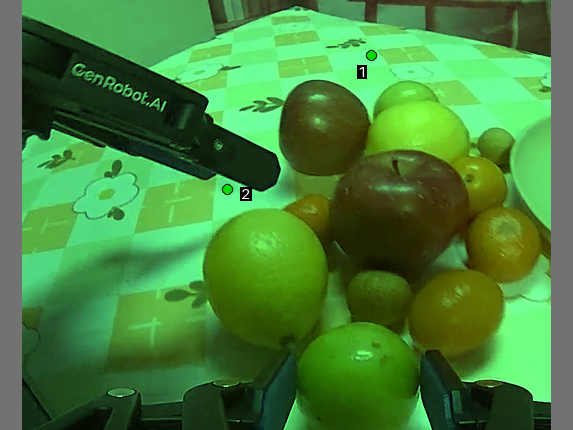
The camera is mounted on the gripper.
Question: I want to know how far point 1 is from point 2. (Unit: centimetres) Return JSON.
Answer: {"value_cm": 26.2}

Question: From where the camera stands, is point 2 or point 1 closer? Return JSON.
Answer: {"value": "point 2"}

